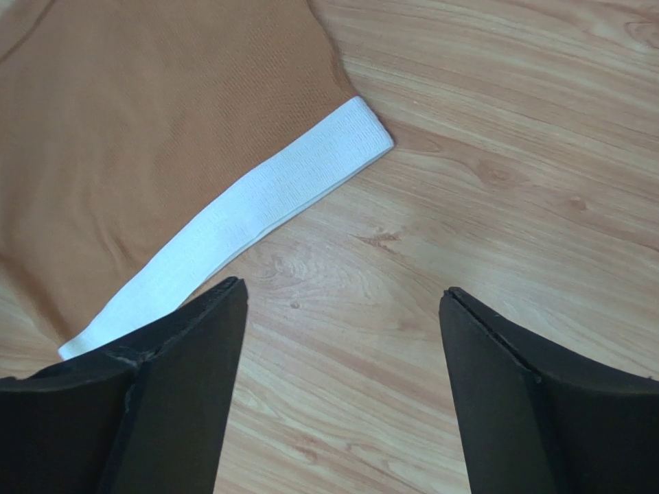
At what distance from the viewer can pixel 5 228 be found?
32.8 centimetres

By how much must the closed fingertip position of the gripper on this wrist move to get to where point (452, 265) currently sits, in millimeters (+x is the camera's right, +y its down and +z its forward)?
(67, -6, 107)

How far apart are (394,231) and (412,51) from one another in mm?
106

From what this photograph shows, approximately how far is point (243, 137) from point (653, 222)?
24.2cm

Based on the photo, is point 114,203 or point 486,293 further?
point 114,203

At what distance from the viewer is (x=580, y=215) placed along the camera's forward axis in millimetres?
239

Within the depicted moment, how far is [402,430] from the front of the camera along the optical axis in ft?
0.882

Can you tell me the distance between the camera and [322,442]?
281 millimetres

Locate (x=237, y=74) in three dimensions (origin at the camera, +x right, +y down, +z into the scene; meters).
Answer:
(-0.058, -0.109, 0.281)

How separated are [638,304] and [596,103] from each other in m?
0.113

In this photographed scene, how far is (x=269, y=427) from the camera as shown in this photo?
28.9cm

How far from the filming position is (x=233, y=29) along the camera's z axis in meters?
0.280

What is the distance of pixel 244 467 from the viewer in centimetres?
29.5

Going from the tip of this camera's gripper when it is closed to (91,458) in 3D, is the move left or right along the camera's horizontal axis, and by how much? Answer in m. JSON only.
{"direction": "left", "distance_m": 0.038}

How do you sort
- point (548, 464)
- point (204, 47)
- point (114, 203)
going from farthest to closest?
point (114, 203) → point (204, 47) → point (548, 464)

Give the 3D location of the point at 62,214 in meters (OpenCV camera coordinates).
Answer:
(-0.188, -0.023, 0.317)

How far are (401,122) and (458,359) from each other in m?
0.175

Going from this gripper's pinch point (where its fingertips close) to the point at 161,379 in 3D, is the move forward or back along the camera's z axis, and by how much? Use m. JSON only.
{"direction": "back", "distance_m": 0.065}

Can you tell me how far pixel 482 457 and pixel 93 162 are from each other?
0.306m

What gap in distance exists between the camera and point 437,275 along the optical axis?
0.850ft

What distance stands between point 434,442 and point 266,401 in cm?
10.8

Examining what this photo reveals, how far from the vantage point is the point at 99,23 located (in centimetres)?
30.2

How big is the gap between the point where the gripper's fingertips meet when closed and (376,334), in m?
0.128

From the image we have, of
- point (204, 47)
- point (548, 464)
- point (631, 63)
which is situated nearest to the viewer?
point (548, 464)

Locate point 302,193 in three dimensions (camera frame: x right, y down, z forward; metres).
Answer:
(-0.016, -0.033, 0.274)

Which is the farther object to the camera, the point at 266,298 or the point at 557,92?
the point at 266,298

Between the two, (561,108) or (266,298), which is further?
(266,298)
